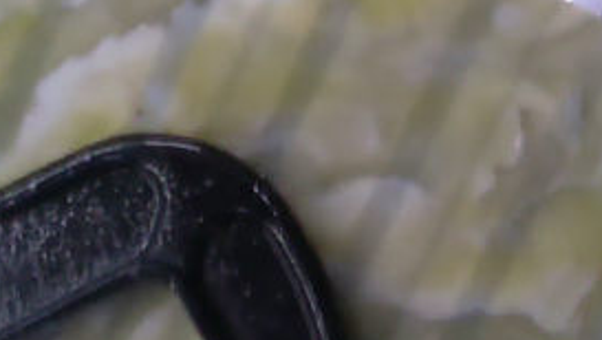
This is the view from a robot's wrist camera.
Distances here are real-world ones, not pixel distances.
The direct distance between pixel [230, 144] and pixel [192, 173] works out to 19 mm.
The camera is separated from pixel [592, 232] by 304 mm.
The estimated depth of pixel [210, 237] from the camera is 310 mm.
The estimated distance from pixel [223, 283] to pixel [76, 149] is 66 mm.
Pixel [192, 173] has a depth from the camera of 311 mm.
